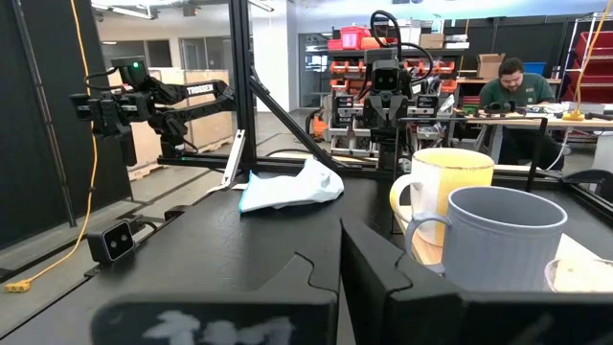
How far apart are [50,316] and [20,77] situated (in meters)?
2.40

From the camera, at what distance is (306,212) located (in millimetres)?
576

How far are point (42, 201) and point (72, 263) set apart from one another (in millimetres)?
553

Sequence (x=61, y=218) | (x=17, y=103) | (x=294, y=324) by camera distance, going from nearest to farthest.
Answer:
(x=294, y=324) → (x=17, y=103) → (x=61, y=218)

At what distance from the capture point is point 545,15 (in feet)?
12.52

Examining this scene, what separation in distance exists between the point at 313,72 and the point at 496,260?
16.166 ft

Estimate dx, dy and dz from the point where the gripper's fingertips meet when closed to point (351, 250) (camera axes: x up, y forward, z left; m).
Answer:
(-0.002, -0.028, -0.001)

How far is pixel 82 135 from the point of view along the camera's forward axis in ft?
7.73

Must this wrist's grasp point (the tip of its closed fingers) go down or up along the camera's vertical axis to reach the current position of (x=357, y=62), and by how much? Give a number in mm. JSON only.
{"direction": "up", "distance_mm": 815}

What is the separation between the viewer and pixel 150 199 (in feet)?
9.04

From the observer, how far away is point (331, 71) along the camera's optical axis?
231.3cm

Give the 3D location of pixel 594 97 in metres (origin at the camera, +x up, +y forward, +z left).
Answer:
(0.827, 3.328, -3.128)

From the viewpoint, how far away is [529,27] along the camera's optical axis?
377.4cm

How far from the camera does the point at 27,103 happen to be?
200.9 centimetres

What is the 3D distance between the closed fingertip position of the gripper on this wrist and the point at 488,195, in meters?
0.25

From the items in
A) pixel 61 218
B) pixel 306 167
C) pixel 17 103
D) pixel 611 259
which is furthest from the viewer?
pixel 61 218

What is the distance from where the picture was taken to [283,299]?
3.4cm

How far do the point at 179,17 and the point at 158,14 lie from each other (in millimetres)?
297

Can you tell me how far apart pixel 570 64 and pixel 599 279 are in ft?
14.63

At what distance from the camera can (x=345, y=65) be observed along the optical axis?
2243 mm

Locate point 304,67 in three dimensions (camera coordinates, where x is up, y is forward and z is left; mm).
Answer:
(1687, 4920, 61)

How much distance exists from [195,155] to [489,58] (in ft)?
11.79

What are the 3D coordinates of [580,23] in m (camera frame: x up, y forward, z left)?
(1.761, 3.593, -3.215)

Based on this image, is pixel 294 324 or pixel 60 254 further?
pixel 60 254

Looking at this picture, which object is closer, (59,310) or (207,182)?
(59,310)

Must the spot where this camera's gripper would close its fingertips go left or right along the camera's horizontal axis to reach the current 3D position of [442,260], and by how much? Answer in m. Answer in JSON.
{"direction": "right", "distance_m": 0.117}

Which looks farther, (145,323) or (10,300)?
(10,300)
